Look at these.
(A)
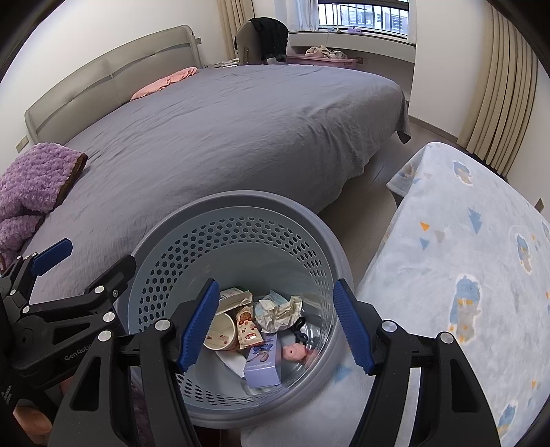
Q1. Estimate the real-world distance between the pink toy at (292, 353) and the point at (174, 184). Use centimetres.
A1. 34.1 cm

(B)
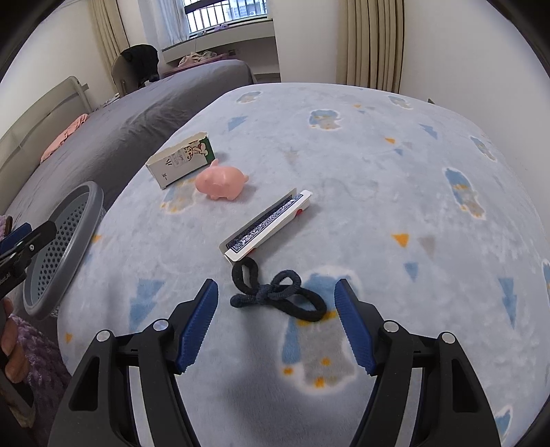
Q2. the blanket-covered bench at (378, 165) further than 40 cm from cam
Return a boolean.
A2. false

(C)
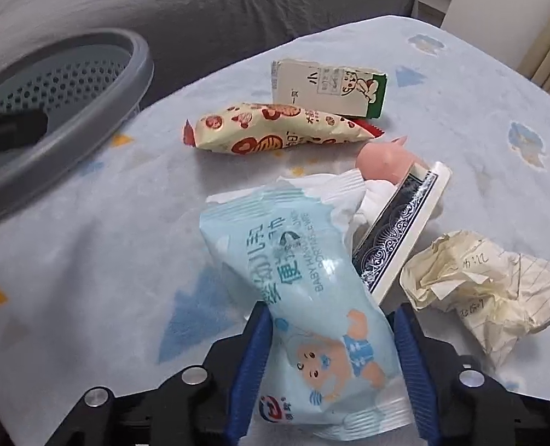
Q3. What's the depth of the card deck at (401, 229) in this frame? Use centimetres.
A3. 14.8 cm

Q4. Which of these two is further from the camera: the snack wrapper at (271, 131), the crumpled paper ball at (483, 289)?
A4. the snack wrapper

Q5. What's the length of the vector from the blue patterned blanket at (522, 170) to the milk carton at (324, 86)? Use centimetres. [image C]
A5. 19.7 cm

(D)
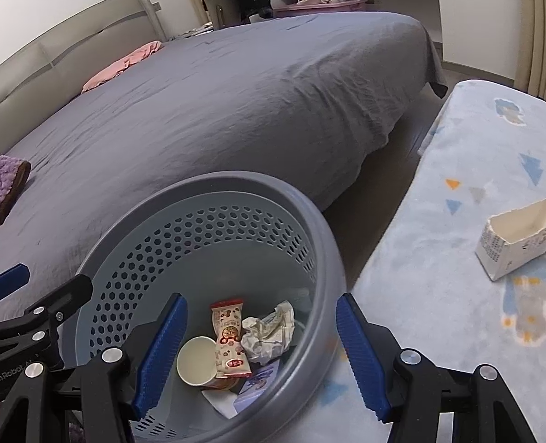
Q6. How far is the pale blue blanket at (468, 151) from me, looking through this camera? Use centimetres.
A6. 24.8 cm

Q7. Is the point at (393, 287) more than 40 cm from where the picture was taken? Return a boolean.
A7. false

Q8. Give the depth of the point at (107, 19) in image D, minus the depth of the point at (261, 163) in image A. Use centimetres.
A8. 112.4 cm

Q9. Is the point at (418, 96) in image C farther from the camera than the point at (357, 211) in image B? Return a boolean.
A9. true

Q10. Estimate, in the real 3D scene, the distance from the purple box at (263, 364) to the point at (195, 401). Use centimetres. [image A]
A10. 11.3 cm

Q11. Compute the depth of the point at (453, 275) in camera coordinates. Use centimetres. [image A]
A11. 18.2 cm

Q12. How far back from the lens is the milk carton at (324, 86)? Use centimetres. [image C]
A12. 22.4 cm

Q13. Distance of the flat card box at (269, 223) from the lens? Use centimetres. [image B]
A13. 16.4 cm

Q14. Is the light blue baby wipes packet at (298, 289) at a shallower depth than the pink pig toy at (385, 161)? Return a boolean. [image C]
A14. true

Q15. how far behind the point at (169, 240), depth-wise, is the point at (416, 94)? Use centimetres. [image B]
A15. 73.0 cm

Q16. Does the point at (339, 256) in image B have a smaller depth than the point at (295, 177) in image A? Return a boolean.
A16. true

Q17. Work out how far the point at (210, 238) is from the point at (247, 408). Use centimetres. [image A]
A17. 24.1 cm

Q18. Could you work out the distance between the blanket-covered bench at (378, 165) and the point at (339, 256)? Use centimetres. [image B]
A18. 13.4 cm

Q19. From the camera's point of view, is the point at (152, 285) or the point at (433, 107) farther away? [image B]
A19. the point at (433, 107)

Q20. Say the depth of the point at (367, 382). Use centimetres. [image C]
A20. 10.2 cm

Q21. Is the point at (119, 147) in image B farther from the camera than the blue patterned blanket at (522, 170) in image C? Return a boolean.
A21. true

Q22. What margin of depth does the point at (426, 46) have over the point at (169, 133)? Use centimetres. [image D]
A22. 37.6 cm

